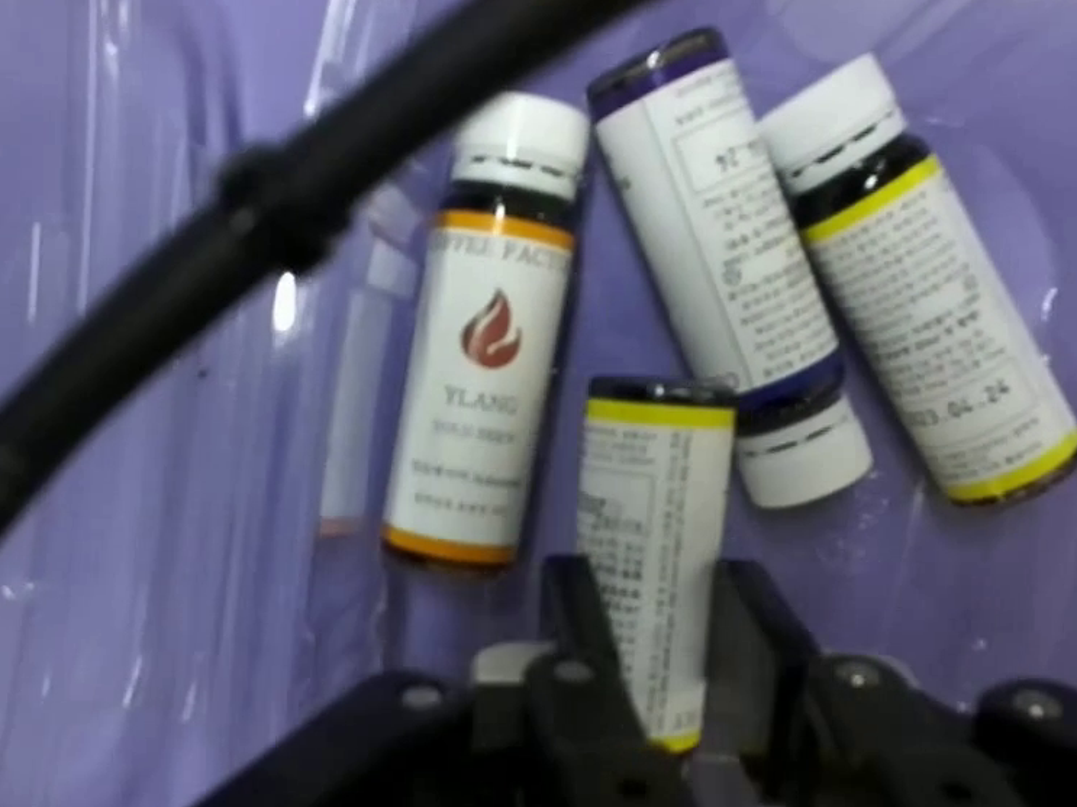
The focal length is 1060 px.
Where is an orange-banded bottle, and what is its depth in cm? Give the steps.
Pixel: (502, 238)
Endpoints: (448, 568), (527, 94)
Size in the image = √((527 - 448)² + (568 - 94)²) = 481 px
Real size ≈ 7.7 cm
Distance from the camera = focal length × real size / size in the image = 1060 × 7.7 / 481 = 17.0 cm
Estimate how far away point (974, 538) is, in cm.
20.4
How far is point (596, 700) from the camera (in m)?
0.12
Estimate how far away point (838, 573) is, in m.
0.20
